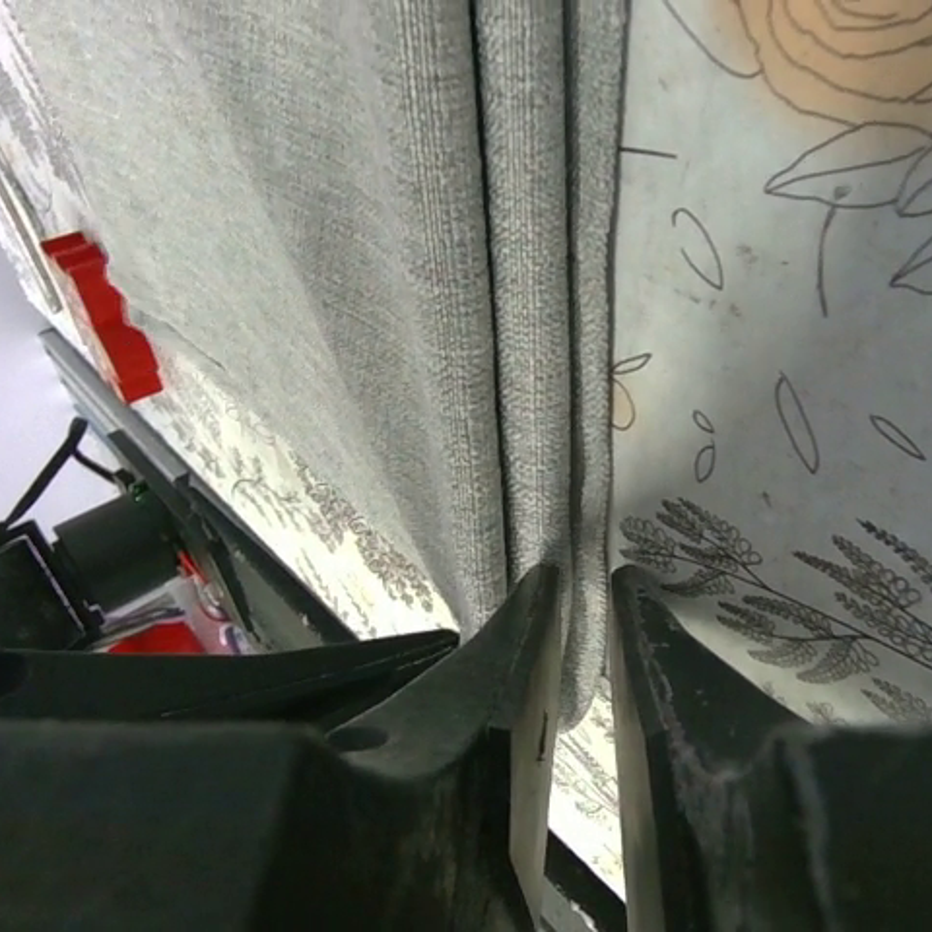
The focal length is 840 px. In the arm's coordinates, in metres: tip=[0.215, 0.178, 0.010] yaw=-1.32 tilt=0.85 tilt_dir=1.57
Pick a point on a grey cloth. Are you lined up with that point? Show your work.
Grey cloth: at (342, 156)
Where the gripper would land if it went straight down: (612, 560)
Error right in the picture ≈ -0.063 m
Error up in the picture ≈ 0.059 m
Picture right, in the arm's axes = (cos(yaw), sin(yaw)) = (cos(-1.32), sin(-1.32)) = (0.248, -0.969)
Picture up, in the arm's axes = (-sin(yaw), cos(yaw)) = (0.969, 0.248)
Move = error right × picture right + error up × picture up = -0.063 × (0.248, -0.969) + 0.059 × (0.969, 0.248) = (0.042, 0.076) m
Target = tip + move = (0.215, 0.178) + (0.042, 0.076) = (0.257, 0.254) m
Distance to move = √(0.042² + 0.076²) = 0.087 m
Lined up (within 0.02 m)? 0.087 ≥ 0.02, so no
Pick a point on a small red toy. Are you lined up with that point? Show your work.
Small red toy: at (119, 348)
Where the gripper would land if it went straight down: (612, 560)
Error right in the picture ≈ -0.300 m
Error up in the picture ≈ -0.080 m, ignoring height (the point only appears above the landing spot because of the viewpoint)
Picture right, in the arm's axes = (cos(yaw), sin(yaw)) = (cos(-1.32), sin(-1.32)) = (0.248, -0.969)
Picture up, in the arm's axes = (-sin(yaw), cos(yaw)) = (0.969, 0.248)
Move = error right × picture right + error up × picture up = -0.300 × (0.248, -0.969) + (-0.080) × (0.969, 0.248) = (-0.152, 0.271) m
Target = tip + move = (0.215, 0.178) + (-0.152, 0.271) = (0.063, 0.449) m
Distance to move = √((-0.152)² + 0.271²) = 0.311 m
Lined up (within 0.02 m)? 0.311 ≥ 0.02, so no
